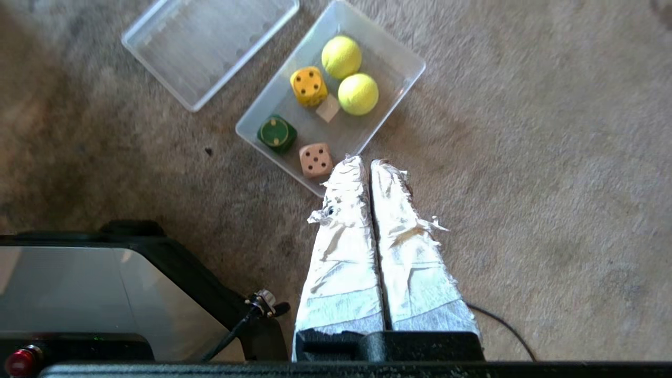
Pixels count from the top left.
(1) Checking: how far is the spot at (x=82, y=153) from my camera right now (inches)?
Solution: Around 24 inches.
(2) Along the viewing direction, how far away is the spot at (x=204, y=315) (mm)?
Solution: The spot at (x=204, y=315) sits about 367 millimetres away.
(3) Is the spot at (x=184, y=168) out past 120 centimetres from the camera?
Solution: No
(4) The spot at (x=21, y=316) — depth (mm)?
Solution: About 359 millimetres from the camera.
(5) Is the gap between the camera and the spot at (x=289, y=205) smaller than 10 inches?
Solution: No
